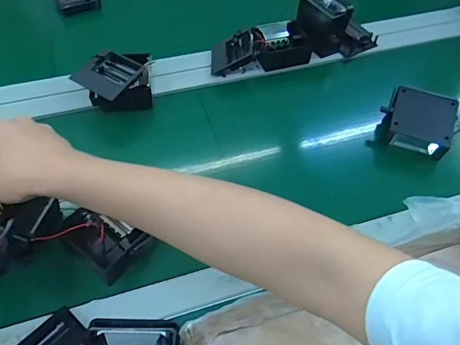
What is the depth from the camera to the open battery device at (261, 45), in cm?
72.2
